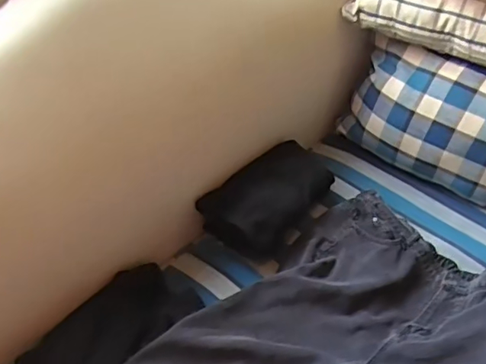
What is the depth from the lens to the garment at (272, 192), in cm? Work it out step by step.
Edge pixels: (303, 147), (223, 243)
True size parallel to the image plane: about 24.7 cm
Size in pixels = sqrt((303 - 223)^2 + (243 - 147)^2) = 125 px
Focal length: about 520 px
Depth = focal length * true size / size in pixels = 520 * 24.7 / 125 = 102.8 cm
